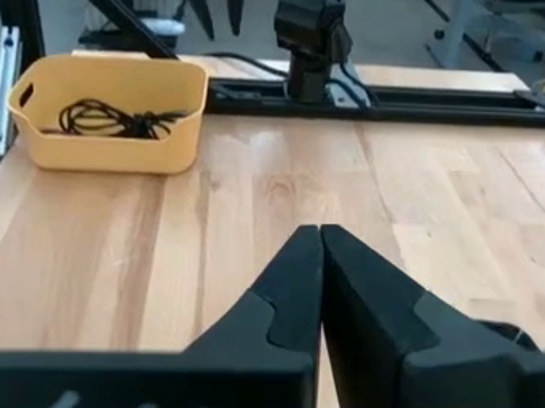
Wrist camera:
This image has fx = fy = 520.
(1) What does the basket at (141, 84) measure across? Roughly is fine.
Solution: About 20 cm, judging by the image.
